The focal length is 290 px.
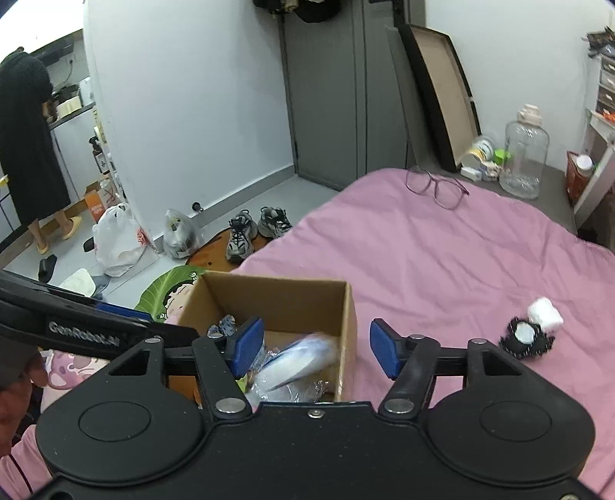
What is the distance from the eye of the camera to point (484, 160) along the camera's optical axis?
0.66 metres

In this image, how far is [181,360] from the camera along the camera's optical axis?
0.266 feet

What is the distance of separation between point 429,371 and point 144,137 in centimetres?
129.1

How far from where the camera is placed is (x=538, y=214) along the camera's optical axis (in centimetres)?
42.3

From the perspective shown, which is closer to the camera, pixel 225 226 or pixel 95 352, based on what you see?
pixel 95 352

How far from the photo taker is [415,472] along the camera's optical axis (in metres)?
0.04

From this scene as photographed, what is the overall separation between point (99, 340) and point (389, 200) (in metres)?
0.49

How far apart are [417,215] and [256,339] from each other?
16.02 inches

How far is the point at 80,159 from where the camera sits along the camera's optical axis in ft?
5.03

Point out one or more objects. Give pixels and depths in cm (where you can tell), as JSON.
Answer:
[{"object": "white wad", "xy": [546, 314], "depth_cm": 26.4}, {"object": "open cardboard box", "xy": [277, 296], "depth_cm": 28.3}, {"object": "blue tissue pack", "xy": [300, 362]}]

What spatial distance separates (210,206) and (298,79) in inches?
31.34

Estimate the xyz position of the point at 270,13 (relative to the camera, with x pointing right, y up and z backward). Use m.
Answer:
(-0.222, 1.180, -1.027)

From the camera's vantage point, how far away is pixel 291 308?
29.1cm

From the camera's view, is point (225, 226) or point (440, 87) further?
point (225, 226)

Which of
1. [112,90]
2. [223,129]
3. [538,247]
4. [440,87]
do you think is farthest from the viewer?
[223,129]

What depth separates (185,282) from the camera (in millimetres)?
1051

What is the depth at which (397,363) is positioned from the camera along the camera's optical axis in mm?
90

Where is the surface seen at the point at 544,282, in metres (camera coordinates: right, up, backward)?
(0.341, -0.043, -0.327)
